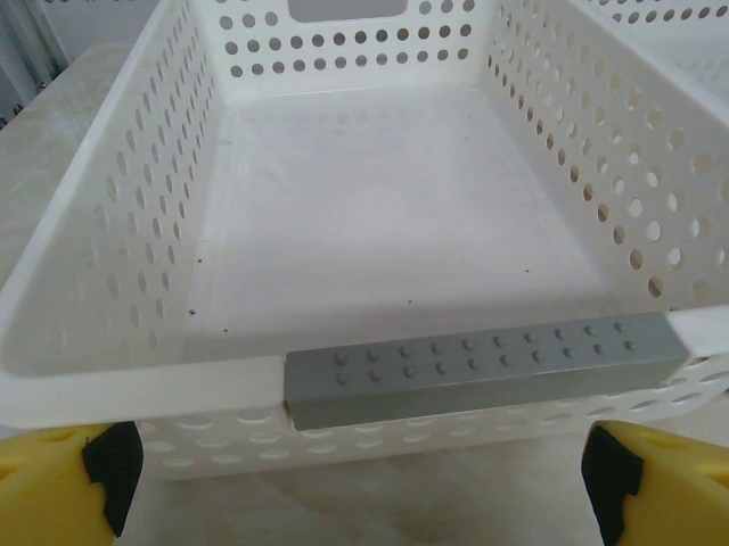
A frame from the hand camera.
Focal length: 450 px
Prompt: Which is at less depth: the spot at pixel x=458, y=23 or the spot at pixel x=555, y=50? Answer in JSON.
Response: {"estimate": "spot at pixel x=555, y=50"}

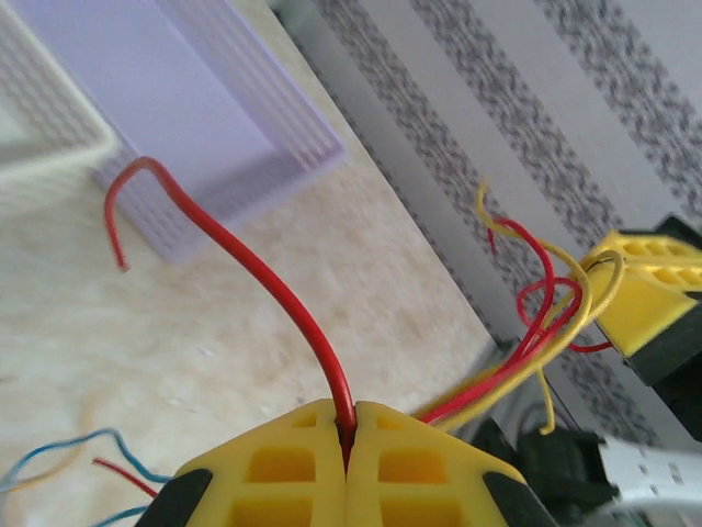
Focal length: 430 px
Prompt: Which is at less depth: the spot at pixel x=29, y=321 or the spot at pixel x=242, y=198? Answer in JSON.
Response: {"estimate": "spot at pixel x=29, y=321"}

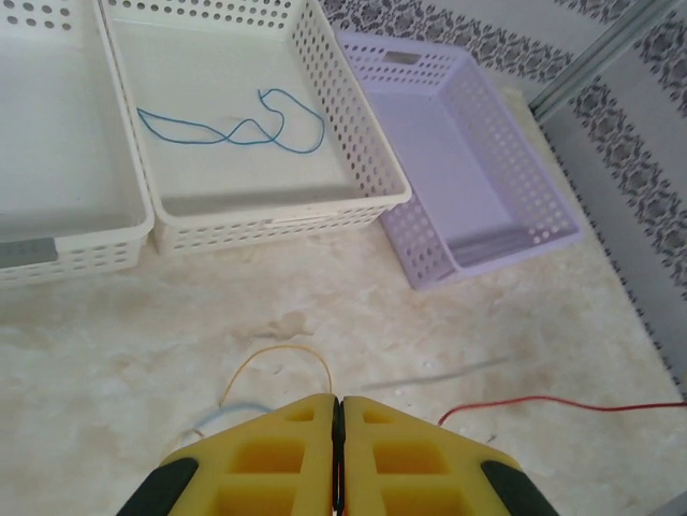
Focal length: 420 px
Prompt: Which is at less depth: the spot at pixel x=210, y=273 or the spot at pixel x=639, y=326? Answer in JSON.
Response: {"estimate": "spot at pixel x=210, y=273"}

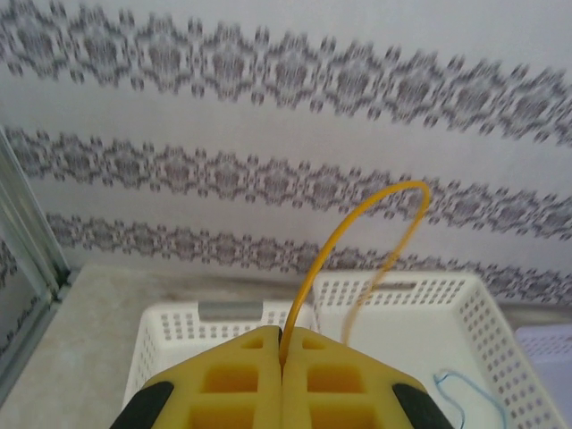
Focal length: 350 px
Prompt: Which is at less depth: the spot at pixel x=69, y=151 or the spot at pixel x=547, y=34? Answer in JSON.
Response: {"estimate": "spot at pixel x=547, y=34"}

